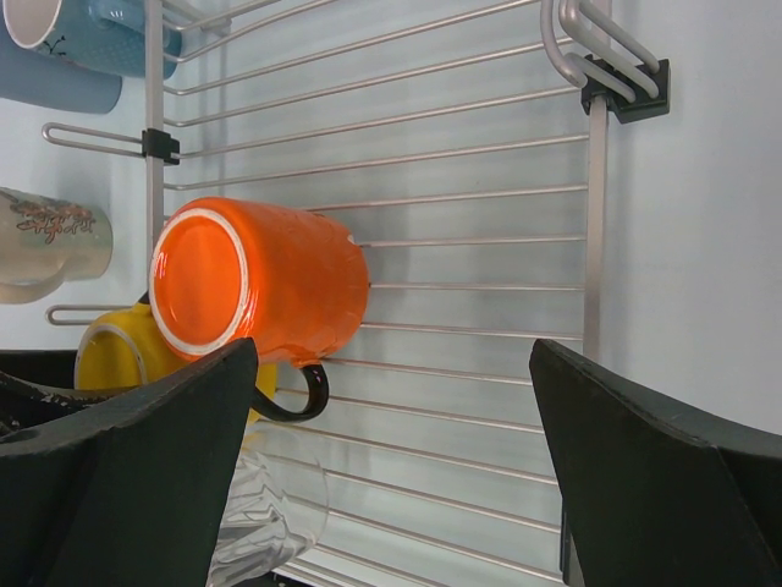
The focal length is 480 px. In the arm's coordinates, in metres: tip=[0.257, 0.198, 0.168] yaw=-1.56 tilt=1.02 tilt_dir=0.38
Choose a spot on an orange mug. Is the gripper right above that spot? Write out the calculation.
Orange mug: at (270, 274)
Spot straight below the gripper: (525, 332)
Error right in the picture ~ -0.083 m
Error up in the picture ~ 0.030 m
Picture right, in the arm's axes = (cos(yaw), sin(yaw)) = (cos(-1.56), sin(-1.56)) = (0.011, -1.000)
Picture up, in the arm's axes = (-sin(yaw), cos(yaw)) = (1.000, 0.011)
Move = error right * picture right + error up * picture up = -0.083 * (0.011, -1.000) + 0.030 * (1.000, 0.011) = (0.029, 0.083) m
Goal = tip + move = (0.257, 0.198) + (0.029, 0.083) = (0.286, 0.281) m
Distance to move = sqrt(0.029**2 + 0.083**2) = 0.088 m
Lined up (within 0.02 m)? 0.088 >= 0.02, so no
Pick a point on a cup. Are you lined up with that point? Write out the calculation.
Cup: at (275, 516)
Spot straight below the gripper: (525, 332)
Error right in the picture ~ -0.120 m
Error up in the picture ~ -0.103 m
Picture right, in the arm's axes = (cos(yaw), sin(yaw)) = (cos(-1.56), sin(-1.56)) = (0.011, -1.000)
Picture up, in the arm's axes = (-sin(yaw), cos(yaw)) = (1.000, 0.011)
Move = error right * picture right + error up * picture up = -0.120 * (0.011, -1.000) + (-0.103) * (1.000, 0.011) = (-0.104, 0.119) m
Goal = tip + move = (0.257, 0.198) + (-0.104, 0.119) = (0.153, 0.317) m
Distance to move = sqrt((-0.104)**2 + 0.119**2) = 0.158 m
Lined up (within 0.02 m)? 0.158 >= 0.02, so no
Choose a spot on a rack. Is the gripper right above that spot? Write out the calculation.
Rack: at (422, 122)
Spot straight below the gripper: (525, 332)
Error right in the picture ~ -0.063 m
Error up in the picture ~ 0.134 m
Picture right, in the arm's axes = (cos(yaw), sin(yaw)) = (cos(-1.56), sin(-1.56)) = (0.011, -1.000)
Picture up, in the arm's axes = (-sin(yaw), cos(yaw)) = (1.000, 0.011)
Move = error right * picture right + error up * picture up = -0.063 * (0.011, -1.000) + 0.134 * (1.000, 0.011) = (0.133, 0.064) m
Goal = tip + move = (0.257, 0.198) + (0.133, 0.064) = (0.390, 0.262) m
Distance to move = sqrt(0.133**2 + 0.064**2) = 0.148 m
Lined up (within 0.02 m)? 0.148 >= 0.02, so no
